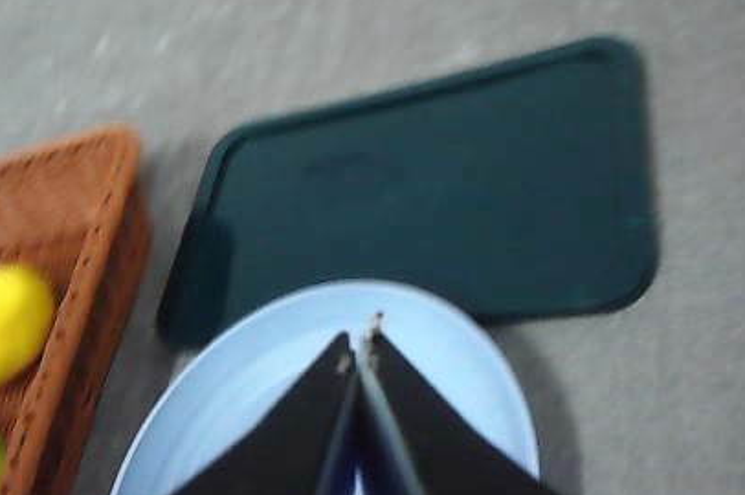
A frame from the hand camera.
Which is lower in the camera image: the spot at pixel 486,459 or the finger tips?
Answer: the spot at pixel 486,459
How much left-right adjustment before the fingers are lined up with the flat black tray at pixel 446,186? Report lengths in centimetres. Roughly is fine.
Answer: right 4 cm
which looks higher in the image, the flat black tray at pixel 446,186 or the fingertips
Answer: the flat black tray at pixel 446,186
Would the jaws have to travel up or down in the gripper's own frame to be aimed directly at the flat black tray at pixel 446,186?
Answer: down
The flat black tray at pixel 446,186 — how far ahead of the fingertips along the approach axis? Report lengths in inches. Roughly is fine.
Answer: roughly 11 in
